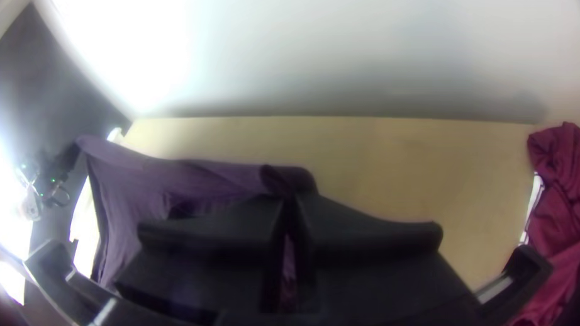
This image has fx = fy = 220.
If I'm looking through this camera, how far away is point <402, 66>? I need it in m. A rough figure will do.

0.28

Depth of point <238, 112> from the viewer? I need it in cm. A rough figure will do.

56

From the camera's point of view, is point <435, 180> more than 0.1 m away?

Yes.

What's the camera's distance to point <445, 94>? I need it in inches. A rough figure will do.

12

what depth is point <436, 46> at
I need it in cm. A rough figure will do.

23

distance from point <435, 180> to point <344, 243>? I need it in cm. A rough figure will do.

21

